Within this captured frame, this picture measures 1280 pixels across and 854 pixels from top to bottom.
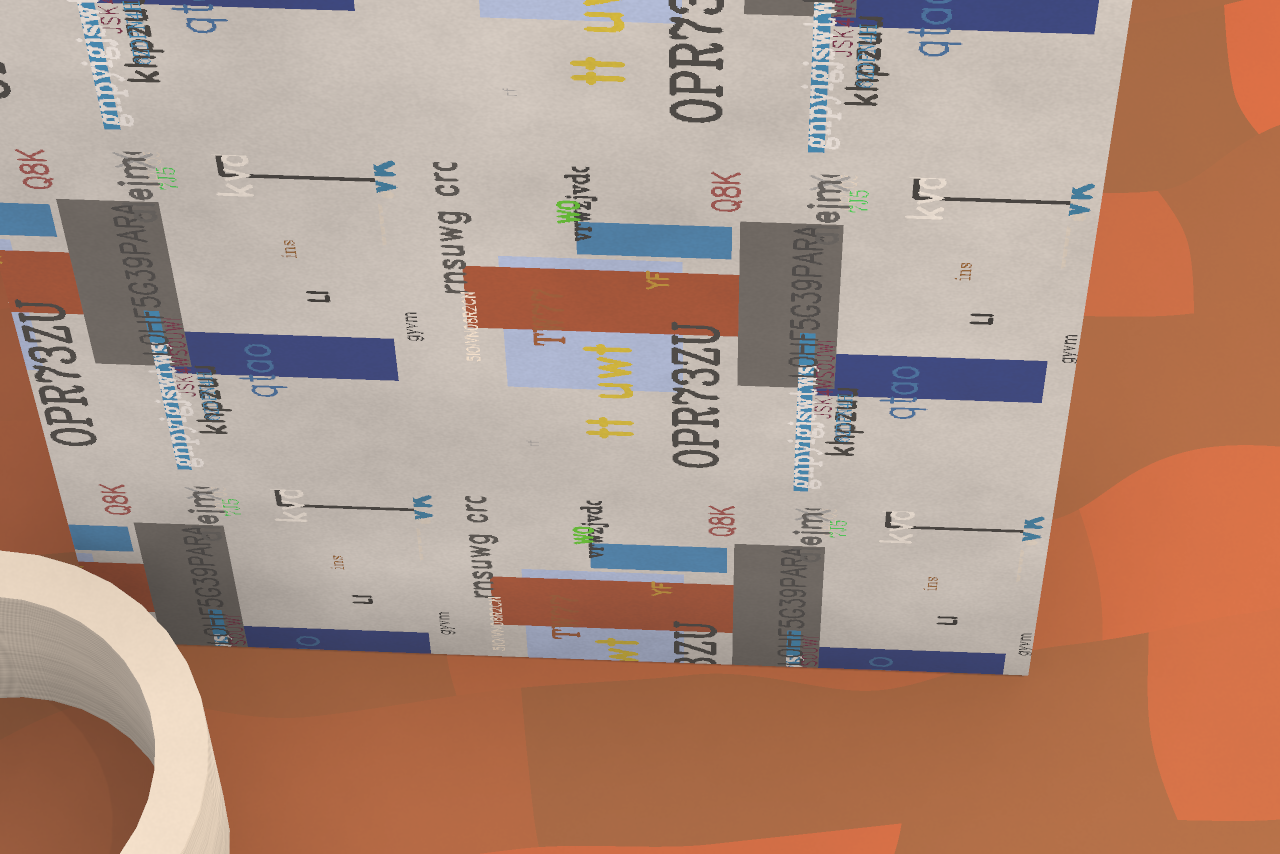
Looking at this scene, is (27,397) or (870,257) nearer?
(870,257)

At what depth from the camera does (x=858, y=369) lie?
0.822 meters

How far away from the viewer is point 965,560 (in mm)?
888

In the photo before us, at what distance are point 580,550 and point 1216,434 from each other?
0.526ft

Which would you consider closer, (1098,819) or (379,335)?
(379,335)

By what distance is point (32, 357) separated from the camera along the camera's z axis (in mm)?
833

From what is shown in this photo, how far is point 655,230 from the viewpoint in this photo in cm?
78.2

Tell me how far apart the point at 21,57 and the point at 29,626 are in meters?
0.193

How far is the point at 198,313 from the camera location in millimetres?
815

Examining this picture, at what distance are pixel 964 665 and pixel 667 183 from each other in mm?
200

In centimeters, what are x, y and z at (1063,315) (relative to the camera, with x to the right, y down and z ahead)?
(7.9, -2.1, 80.2)

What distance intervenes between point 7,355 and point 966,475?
243 mm

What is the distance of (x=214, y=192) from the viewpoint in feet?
2.552

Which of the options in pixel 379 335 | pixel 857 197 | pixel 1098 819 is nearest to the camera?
pixel 857 197

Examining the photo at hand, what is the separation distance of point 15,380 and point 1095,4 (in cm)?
34.4

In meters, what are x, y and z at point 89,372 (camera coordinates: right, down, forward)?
(-0.107, -0.011, 0.837)

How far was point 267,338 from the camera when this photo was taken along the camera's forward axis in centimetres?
82.2

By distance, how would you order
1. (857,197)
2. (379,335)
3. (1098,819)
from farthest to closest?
(1098,819), (379,335), (857,197)

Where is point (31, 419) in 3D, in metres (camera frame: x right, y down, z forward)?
(-0.137, -0.002, 0.969)

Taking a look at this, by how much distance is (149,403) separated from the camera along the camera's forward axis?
84.7cm

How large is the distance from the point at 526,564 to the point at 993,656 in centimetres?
10.6

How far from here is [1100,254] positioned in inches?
38.87
